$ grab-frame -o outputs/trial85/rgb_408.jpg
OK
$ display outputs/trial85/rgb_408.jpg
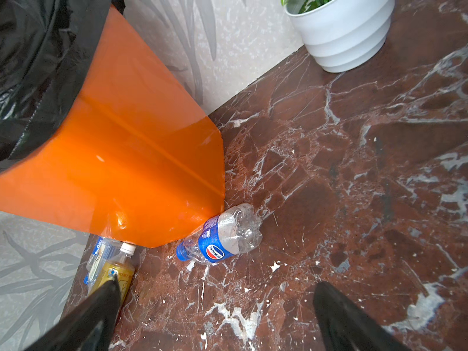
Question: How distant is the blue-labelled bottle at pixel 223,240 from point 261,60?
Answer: 399 mm

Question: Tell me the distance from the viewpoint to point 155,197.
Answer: 259 mm

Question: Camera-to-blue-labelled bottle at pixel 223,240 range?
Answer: 271 mm

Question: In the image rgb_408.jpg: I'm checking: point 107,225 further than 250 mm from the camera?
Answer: yes

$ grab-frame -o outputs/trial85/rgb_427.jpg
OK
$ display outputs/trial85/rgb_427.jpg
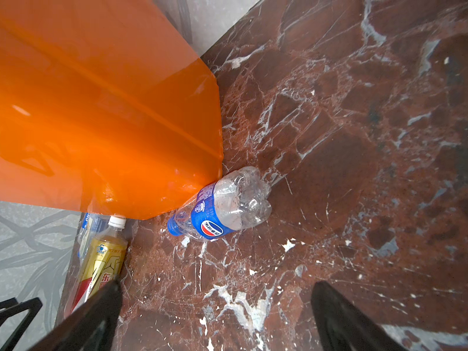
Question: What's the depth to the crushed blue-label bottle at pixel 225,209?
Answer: 206 mm

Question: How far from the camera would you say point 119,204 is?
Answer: 283 mm

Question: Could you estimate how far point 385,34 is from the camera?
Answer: 217 mm

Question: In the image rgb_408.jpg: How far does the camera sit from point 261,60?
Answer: 472 mm

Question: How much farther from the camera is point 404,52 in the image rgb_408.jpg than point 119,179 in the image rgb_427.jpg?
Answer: 83 mm

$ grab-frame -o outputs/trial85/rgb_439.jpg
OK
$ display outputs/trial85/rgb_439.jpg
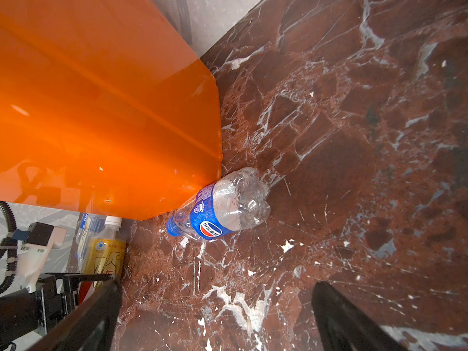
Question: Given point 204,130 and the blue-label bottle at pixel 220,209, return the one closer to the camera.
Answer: the blue-label bottle at pixel 220,209

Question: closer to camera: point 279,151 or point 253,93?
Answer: point 279,151

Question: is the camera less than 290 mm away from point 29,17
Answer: yes

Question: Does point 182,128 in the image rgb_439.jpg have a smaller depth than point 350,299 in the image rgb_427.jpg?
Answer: no

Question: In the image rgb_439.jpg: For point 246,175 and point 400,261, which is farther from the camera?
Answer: point 246,175

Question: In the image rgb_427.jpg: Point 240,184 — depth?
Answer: 207 mm

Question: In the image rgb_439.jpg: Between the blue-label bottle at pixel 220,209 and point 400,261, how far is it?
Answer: 149 mm

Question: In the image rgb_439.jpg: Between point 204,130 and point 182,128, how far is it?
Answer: 46 mm

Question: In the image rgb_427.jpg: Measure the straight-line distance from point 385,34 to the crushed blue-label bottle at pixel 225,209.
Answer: 231 mm

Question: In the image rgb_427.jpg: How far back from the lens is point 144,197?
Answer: 271 mm

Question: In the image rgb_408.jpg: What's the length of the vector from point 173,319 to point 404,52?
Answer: 504 mm

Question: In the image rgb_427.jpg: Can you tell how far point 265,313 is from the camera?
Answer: 200 mm

